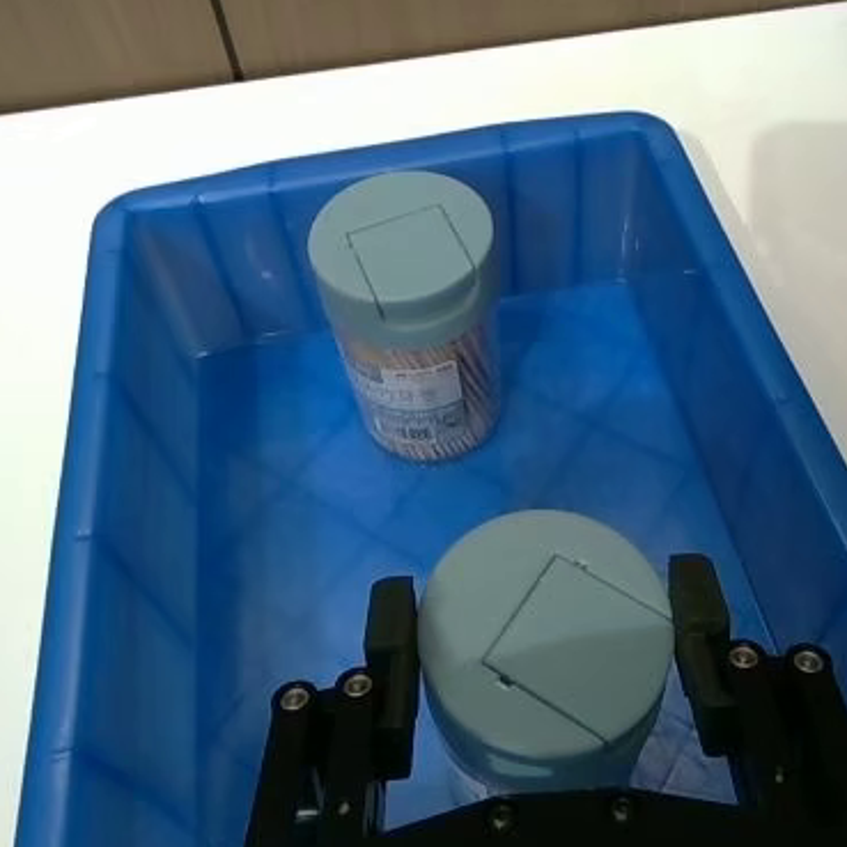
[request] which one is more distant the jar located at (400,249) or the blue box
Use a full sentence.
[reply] Depth comparison of the jar located at (400,249) and the blue box: the farther is the blue box.
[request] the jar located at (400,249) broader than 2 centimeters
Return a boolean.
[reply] true
